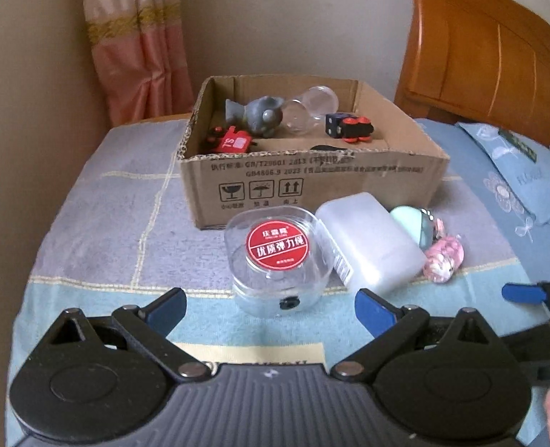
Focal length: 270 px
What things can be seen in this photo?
There is an open cardboard box of small toy-like items, a clear container with a red label, a white box, small teal and pink objects, a cloth-covered surface, a curtain, some wooden furniture and black gripper parts.
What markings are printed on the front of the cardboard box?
Black lettering and handling symbols
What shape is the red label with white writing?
Round
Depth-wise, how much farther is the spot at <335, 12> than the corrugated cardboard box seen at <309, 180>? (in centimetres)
43.9 centimetres
